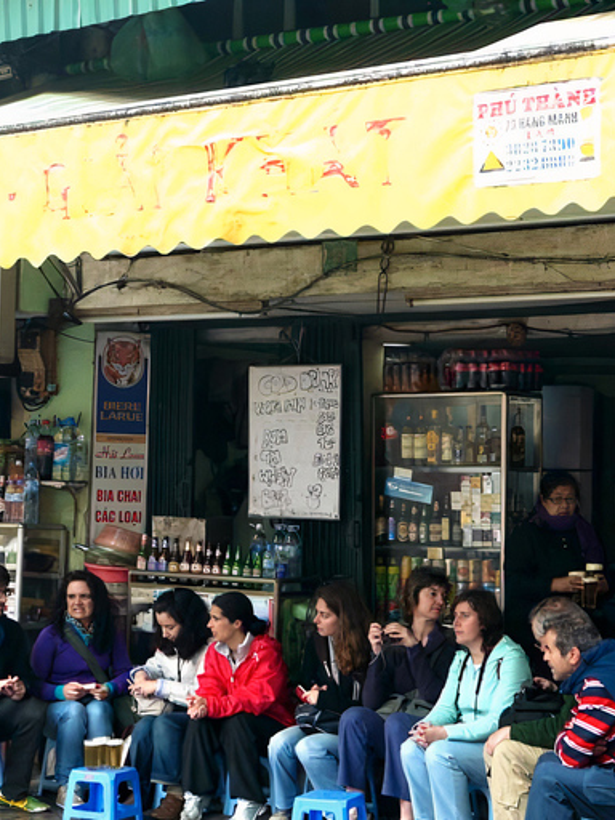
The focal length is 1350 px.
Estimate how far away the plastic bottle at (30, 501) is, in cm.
957.8
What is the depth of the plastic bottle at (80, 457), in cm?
955.5
